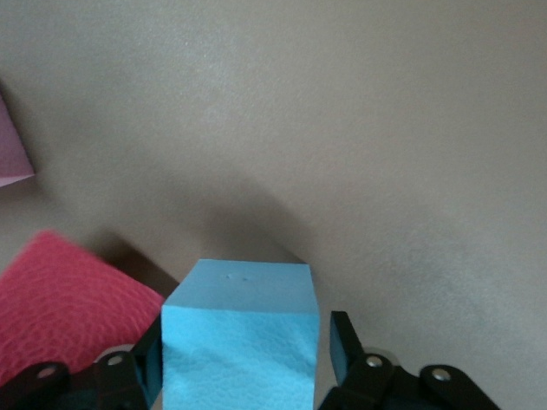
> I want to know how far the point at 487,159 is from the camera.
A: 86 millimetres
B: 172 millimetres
B
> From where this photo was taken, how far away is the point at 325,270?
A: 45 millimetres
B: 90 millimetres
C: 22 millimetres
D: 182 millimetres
D
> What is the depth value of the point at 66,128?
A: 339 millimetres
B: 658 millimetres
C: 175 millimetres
C
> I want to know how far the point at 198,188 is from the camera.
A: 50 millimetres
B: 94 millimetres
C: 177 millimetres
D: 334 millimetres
C
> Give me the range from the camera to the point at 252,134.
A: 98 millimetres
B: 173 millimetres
B
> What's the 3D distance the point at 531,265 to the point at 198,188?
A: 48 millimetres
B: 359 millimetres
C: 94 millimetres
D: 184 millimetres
D
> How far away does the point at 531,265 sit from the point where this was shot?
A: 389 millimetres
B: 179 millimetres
B
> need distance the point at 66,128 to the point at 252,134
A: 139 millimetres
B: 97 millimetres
B
